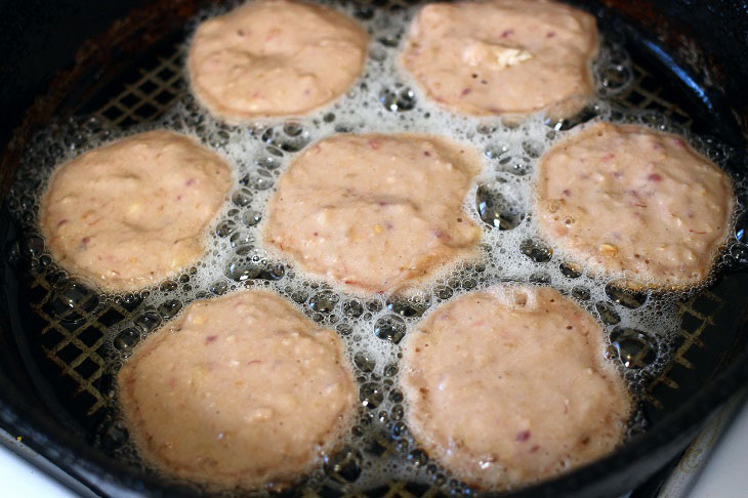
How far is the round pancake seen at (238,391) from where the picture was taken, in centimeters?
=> About 39.5 centimeters
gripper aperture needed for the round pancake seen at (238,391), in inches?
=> About 3.1 inches
